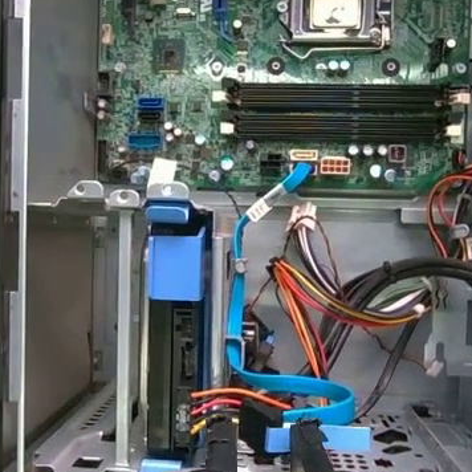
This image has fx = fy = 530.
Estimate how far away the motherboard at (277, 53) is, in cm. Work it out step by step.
Physical size ≈ 24.5 cm
Edges: (101, 51), (468, 57)
Apparent size = sqrt((468 - 101)^2 + (57 - 51)^2) = 367 px
Depth = focal length * physical size / apparent size = 530 * 24.5 / 367 = 35.4 cm
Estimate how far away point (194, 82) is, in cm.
35.4
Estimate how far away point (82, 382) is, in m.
0.343
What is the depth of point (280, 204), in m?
0.358
